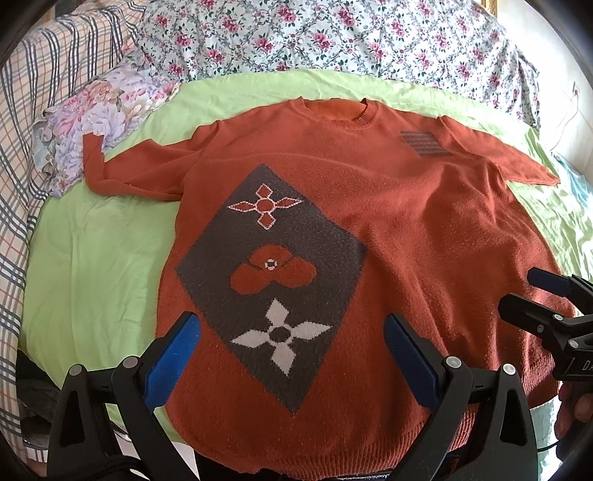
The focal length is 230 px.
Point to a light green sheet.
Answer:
(92, 266)

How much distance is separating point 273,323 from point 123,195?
0.302 meters

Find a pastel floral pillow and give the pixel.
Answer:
[92,122]

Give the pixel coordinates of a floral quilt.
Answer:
(333,37)

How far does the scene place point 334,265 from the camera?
19.6 centimetres

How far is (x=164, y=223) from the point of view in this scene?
23.7 centimetres

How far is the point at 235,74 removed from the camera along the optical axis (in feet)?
1.549

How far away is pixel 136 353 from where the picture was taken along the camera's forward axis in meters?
0.152

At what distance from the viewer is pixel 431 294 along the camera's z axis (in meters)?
0.175

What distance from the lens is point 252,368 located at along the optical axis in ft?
0.484

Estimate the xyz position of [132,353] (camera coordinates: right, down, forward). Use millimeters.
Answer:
(-143, 93, 151)

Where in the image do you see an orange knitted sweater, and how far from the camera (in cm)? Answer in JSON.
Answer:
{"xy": [407, 221], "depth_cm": 23.3}

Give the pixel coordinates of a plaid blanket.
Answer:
(22, 129)

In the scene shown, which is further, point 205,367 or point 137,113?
point 137,113

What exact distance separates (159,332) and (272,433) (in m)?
0.119

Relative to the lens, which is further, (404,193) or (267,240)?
(404,193)

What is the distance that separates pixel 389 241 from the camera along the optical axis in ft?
0.693

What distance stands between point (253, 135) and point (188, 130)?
17.2 cm

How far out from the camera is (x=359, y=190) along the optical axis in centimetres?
24.5

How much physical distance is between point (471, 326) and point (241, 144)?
1.152 feet

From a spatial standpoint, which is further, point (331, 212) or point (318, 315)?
point (331, 212)

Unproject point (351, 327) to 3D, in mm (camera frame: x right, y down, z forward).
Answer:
(46, 60, 164)
